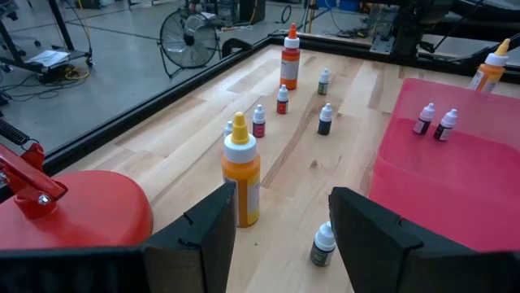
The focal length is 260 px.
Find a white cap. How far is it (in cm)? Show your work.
Position in the image: (323, 238)
Opposite edges: (320, 226), (327, 251)
Apparent span = √((327 - 320)² + (251 - 226)²) = 26 px
Real span ≈ 2.2 cm
Depth = focal length · real span / apparent span = 260 · 2.2 / 26 = 22.0 cm
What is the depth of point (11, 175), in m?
0.219
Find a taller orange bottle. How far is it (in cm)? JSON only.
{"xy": [289, 68], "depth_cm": 50.8}
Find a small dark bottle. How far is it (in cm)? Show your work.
Position in the image: (326, 116)
Opposite edges: (323, 135), (328, 103)
Apparent span = √((328 - 323)² + (135 - 103)²) = 32 px
Real span ≈ 4.9 cm
Depth = focal length · real span / apparent span = 260 · 4.9 / 32 = 39.8 cm
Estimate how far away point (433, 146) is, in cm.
38.9
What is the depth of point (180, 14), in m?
1.628
